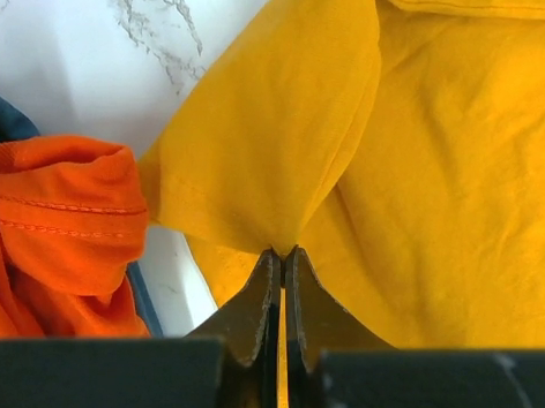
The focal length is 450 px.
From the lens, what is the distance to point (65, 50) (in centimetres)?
20.0

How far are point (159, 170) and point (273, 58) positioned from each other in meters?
0.055

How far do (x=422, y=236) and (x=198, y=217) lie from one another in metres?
0.092

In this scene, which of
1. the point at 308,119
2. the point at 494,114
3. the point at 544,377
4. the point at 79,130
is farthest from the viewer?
the point at 79,130

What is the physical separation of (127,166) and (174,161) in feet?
0.056

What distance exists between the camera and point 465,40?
0.591 feet

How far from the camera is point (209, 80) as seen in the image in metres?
0.157

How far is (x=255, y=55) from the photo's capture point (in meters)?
0.149

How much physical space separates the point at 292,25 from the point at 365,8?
24 mm

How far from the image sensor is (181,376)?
33 mm

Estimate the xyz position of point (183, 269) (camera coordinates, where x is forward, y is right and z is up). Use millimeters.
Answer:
(214, -42, -31)

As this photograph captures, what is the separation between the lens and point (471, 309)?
187mm

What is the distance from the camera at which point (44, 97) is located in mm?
204

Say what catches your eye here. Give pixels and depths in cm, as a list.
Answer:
- red-orange t-shirt [40,224]: 14.7 cm

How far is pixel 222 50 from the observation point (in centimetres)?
19.3

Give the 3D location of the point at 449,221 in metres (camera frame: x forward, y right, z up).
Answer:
(0.188, 0.075, -0.008)

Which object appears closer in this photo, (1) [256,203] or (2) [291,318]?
(2) [291,318]
